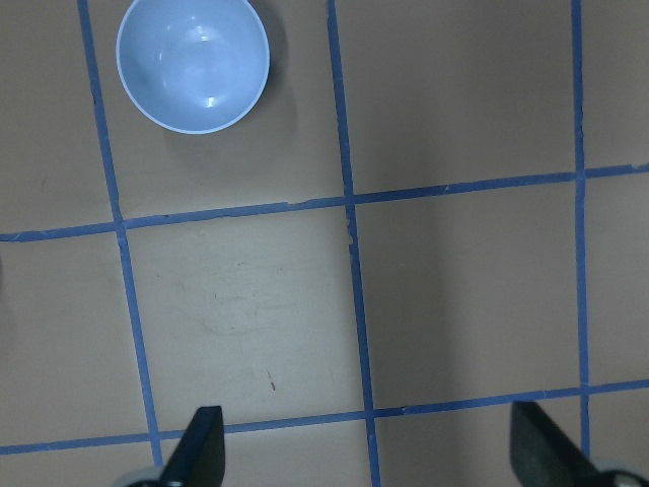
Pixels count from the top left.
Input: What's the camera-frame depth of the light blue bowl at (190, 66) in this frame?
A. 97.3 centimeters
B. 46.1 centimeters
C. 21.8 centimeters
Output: B
